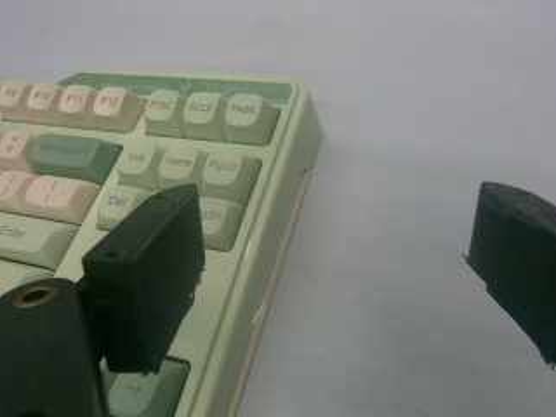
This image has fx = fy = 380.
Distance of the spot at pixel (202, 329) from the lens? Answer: 121 millimetres
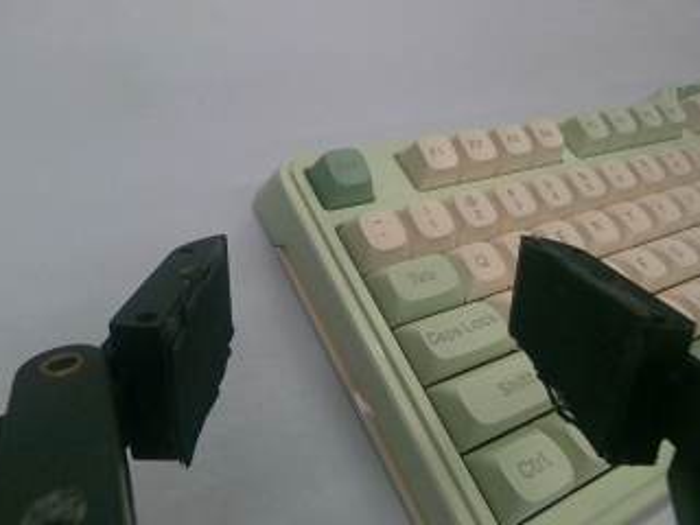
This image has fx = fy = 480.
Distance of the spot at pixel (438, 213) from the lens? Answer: 158 millimetres
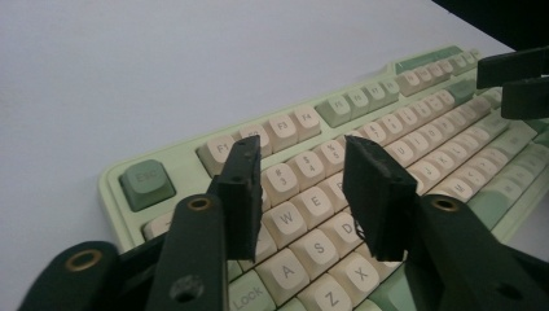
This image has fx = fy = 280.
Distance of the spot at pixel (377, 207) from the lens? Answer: 79 millimetres
